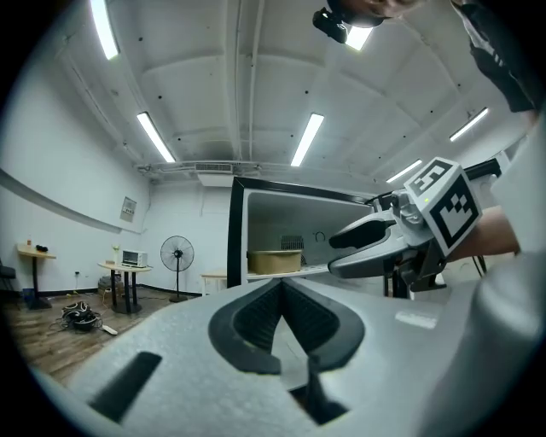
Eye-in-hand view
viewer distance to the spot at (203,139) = 8 feet.
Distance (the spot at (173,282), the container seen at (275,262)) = 13 feet.
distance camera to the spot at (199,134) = 7 feet.
